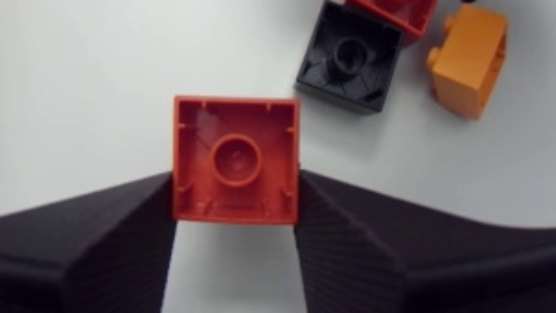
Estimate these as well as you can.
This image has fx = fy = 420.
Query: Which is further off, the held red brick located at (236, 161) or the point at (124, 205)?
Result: The held red brick located at (236, 161).
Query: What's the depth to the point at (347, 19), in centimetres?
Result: 14.1 cm.
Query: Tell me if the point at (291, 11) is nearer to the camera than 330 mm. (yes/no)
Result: Yes.
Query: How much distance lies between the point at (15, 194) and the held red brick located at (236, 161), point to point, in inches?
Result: 4.6 in.
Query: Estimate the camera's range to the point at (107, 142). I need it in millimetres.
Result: 157 mm.
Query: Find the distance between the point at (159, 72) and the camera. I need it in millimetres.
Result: 158 mm.
